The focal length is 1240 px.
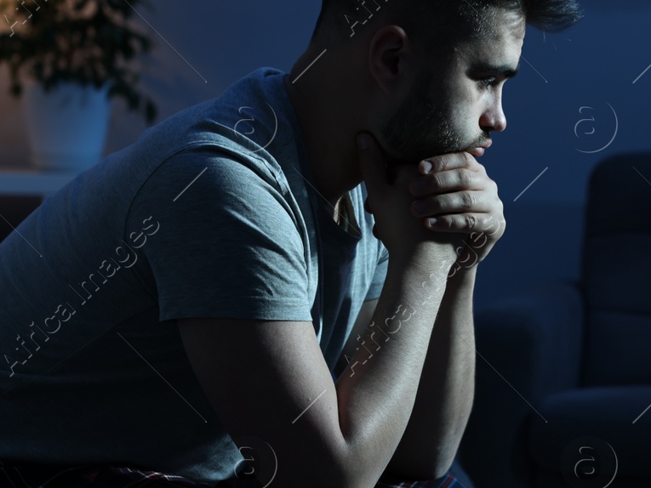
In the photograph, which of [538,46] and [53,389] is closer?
[53,389]

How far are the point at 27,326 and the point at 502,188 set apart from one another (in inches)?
74.8

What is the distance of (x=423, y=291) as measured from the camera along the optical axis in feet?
3.57

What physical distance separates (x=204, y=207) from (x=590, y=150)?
6.57ft

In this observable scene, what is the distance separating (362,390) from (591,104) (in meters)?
1.93

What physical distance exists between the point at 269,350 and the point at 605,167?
169cm

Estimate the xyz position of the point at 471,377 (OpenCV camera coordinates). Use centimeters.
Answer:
(15, 14, 129)

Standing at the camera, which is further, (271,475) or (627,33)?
(627,33)

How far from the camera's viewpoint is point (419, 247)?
1.11 metres

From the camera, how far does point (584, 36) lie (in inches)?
111

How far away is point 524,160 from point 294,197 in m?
1.85

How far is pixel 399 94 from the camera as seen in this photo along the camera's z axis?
1139 millimetres

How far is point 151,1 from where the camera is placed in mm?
3051

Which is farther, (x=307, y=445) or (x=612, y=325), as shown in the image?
(x=612, y=325)

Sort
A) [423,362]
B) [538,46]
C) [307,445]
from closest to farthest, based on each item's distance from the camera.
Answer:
[307,445] → [423,362] → [538,46]

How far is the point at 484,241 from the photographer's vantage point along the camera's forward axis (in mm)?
1185

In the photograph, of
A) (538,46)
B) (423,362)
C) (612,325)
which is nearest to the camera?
(423,362)

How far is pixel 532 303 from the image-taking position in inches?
82.5

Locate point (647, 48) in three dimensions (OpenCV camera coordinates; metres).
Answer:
(0.72, -0.44, 2.77)

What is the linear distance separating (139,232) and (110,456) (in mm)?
215

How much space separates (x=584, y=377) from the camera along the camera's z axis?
92.2 inches

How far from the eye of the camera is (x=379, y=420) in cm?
101

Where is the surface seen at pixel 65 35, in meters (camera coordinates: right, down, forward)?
(-0.55, -0.44, 2.71)
